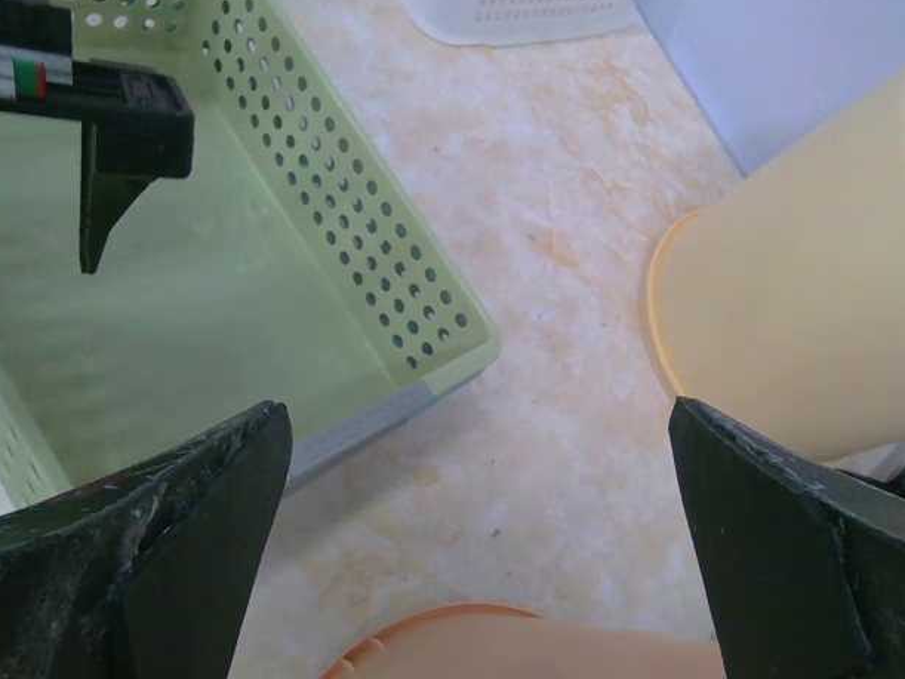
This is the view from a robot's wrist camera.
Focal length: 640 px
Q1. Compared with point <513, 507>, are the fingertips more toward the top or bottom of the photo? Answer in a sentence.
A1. The fingertips are nearer the top of the photo than point <513, 507>.

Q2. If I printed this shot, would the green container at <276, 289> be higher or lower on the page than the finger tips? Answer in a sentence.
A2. The green container at <276, 289> is higher in the shot.

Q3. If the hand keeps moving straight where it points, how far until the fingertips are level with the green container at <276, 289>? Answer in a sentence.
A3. The forward distance from the fingertips along the approach axis to the green container at <276, 289> is 19.5 cm.

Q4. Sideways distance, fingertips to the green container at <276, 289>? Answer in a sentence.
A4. With respect to the gripper tips, the lateral displacement of the green container at <276, 289> is 13.3 cm left.

